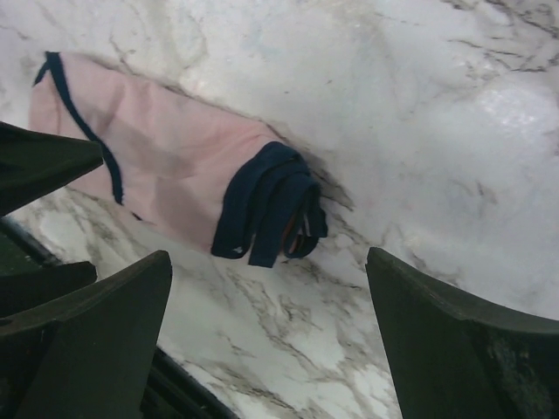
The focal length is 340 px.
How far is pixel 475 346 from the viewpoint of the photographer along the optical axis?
6.6 cm

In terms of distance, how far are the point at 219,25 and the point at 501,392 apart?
0.660ft

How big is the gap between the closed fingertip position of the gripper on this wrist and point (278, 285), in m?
0.087

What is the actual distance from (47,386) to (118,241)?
216 millimetres

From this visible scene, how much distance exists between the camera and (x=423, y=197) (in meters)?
0.181

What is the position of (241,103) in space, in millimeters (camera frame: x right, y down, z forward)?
(-23, -63, 199)

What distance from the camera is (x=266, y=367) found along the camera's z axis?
0.258 metres

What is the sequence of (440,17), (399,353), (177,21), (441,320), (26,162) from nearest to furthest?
(441,320), (399,353), (26,162), (440,17), (177,21)

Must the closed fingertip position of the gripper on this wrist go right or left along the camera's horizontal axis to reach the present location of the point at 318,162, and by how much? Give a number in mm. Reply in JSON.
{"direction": "right", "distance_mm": 27}

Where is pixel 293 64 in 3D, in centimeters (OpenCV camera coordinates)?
(0.6, -7.9, 18.2)

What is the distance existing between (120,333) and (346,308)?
0.149 m

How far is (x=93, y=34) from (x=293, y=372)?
0.880ft

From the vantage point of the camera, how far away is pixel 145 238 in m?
0.260

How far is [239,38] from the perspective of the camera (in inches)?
7.40

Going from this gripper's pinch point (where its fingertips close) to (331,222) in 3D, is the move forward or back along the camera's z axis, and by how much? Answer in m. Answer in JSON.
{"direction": "forward", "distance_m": 0.054}

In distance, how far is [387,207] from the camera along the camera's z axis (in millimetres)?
189

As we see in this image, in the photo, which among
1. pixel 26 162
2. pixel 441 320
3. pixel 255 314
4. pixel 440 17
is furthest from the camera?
pixel 255 314

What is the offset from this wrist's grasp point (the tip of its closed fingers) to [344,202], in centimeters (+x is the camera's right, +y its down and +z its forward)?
(4.2, -2.4, 4.8)

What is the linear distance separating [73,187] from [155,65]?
4.46 inches

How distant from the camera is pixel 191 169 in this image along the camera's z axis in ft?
0.704

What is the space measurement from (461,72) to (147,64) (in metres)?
0.179

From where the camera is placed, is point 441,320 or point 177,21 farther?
point 177,21

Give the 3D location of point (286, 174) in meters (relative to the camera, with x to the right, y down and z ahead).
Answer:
(0.003, -0.019, 0.172)

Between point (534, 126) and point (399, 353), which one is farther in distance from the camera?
point (534, 126)

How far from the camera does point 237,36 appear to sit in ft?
0.617

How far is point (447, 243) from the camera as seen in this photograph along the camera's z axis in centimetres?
18.4

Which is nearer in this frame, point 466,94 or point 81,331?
point 81,331
